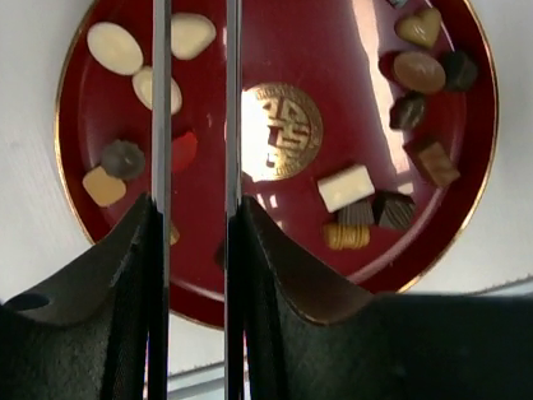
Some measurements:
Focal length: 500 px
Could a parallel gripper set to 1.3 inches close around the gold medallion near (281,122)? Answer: no
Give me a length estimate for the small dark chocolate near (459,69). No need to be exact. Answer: 1 inch, roughly.
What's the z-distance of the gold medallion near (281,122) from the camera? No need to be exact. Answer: Maybe 14 inches.
